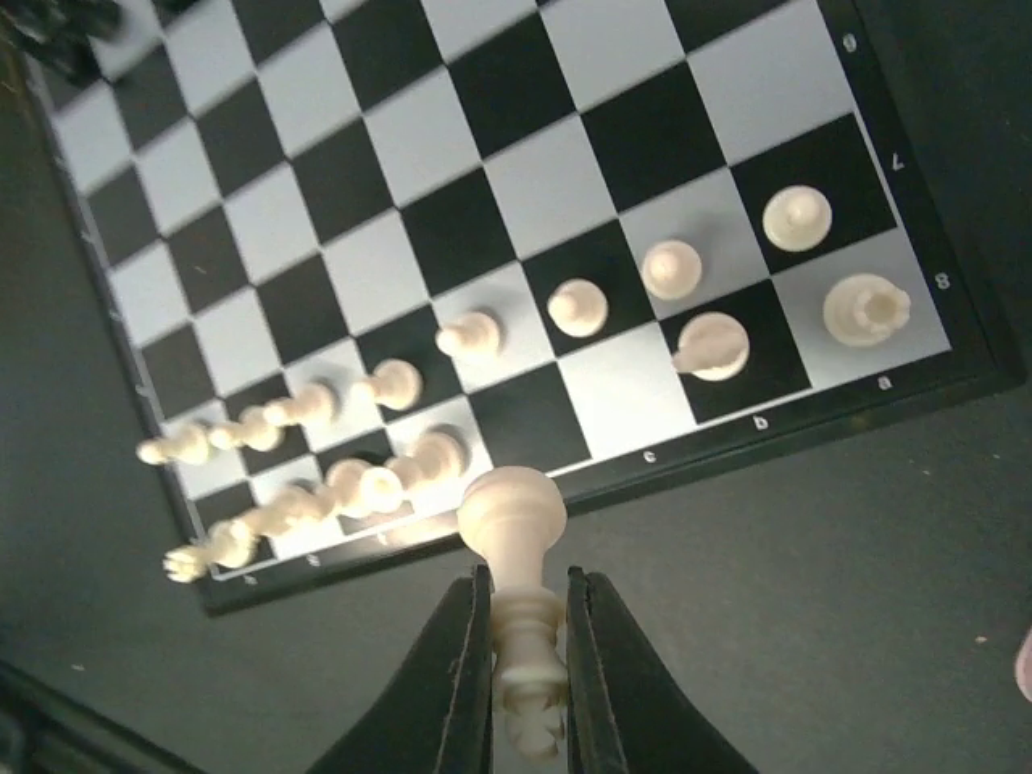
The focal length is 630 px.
**Question:** Tell me the distance from the viewpoint to the white pawn at (578, 307).
**Answer:** 17.8 centimeters.

**Question:** The white pawn at (578, 307): how wide?
**Answer:** 1.7 centimeters.

**Question:** closest to cam between the board at (310, 181) and the white chessman at (513, 508)?
**Answer:** The white chessman.

